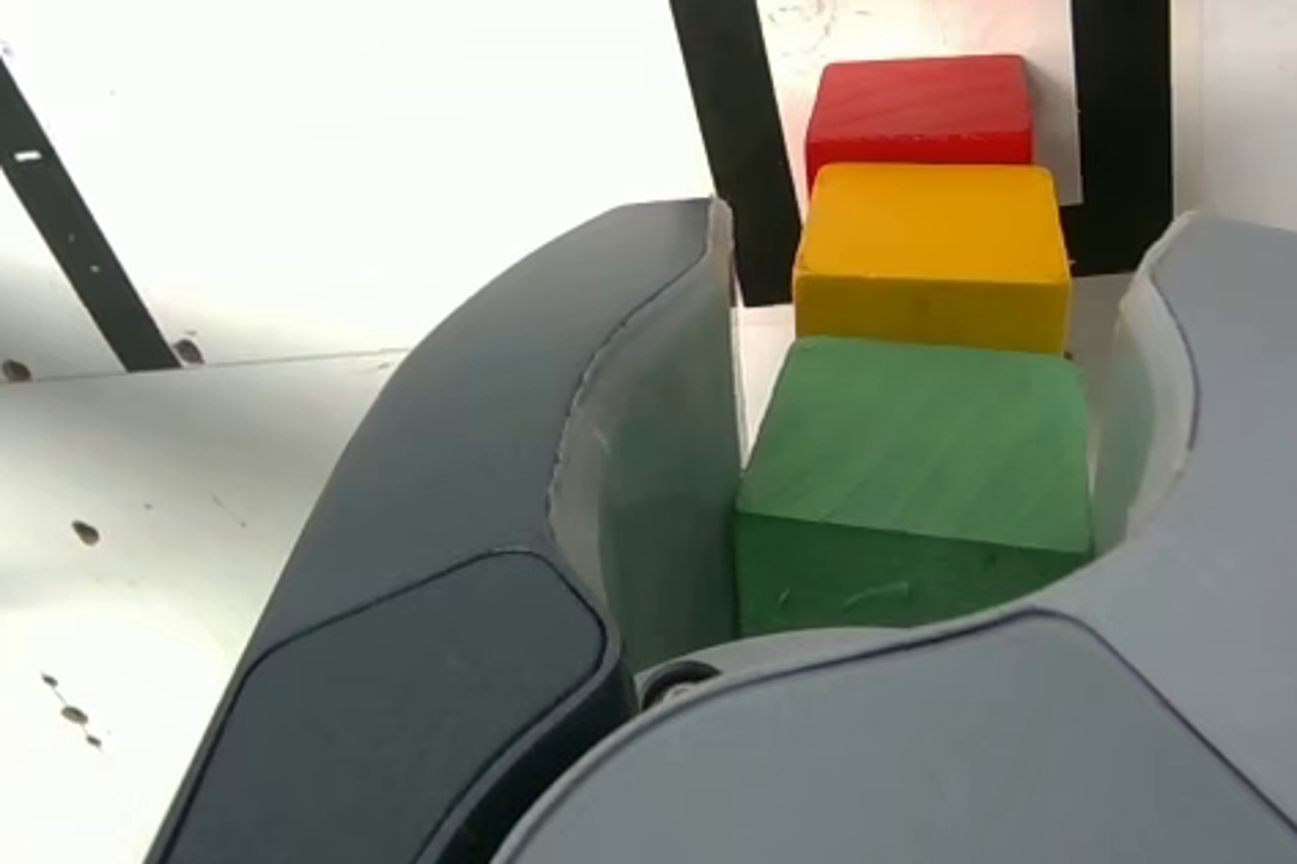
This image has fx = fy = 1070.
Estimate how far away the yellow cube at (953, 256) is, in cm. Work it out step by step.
Actual span: about 3.9 cm
Opposite edges: (799, 254), (1065, 259)
Span in pixels = sqrt((1065 - 799)^2 + (259 - 254)^2) = 266 px
Depth = focal length * actual span / span in pixels = 1070 * 3.9 / 266 = 15.7 cm
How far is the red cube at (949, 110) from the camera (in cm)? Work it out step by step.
Actual span: about 4.1 cm
Opposite edges: (808, 126), (1032, 101)
Span in pixels = sqrt((1032 - 808)^2 + (126 - 101)^2) = 225 px
Depth = focal length * actual span / span in pixels = 1070 * 4.1 / 225 = 19.5 cm
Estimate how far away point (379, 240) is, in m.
0.27
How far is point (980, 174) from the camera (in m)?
0.18
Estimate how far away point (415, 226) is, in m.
0.27
